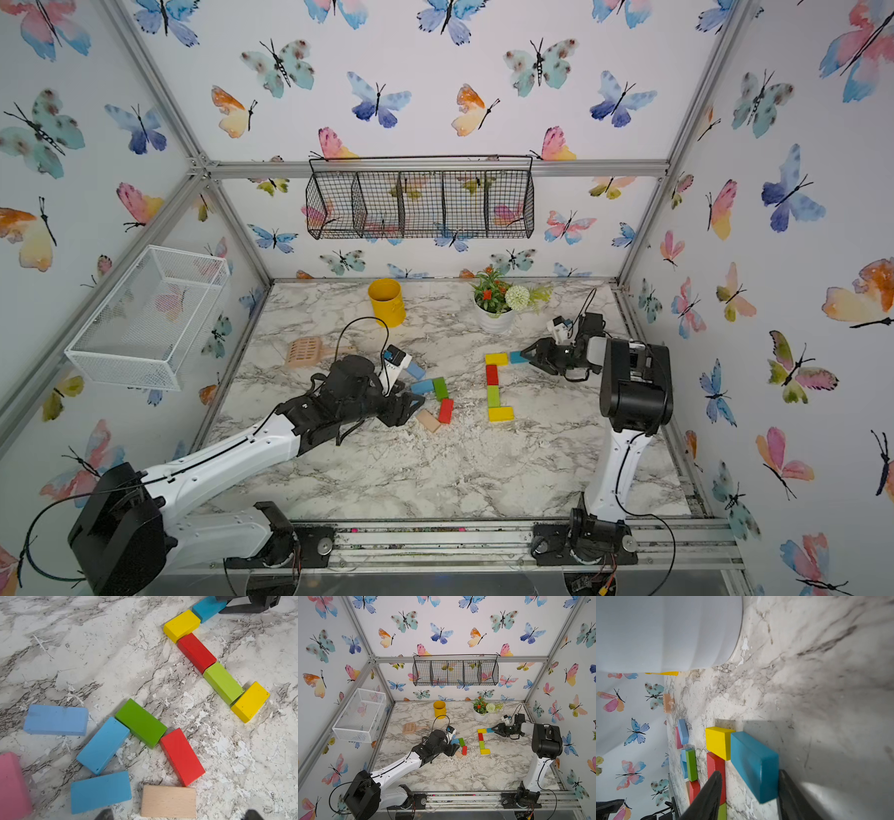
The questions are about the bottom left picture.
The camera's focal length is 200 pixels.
Input: Give me the fingertip distance to the tan block near column 168, row 801.
Output: around 13.1 centimetres
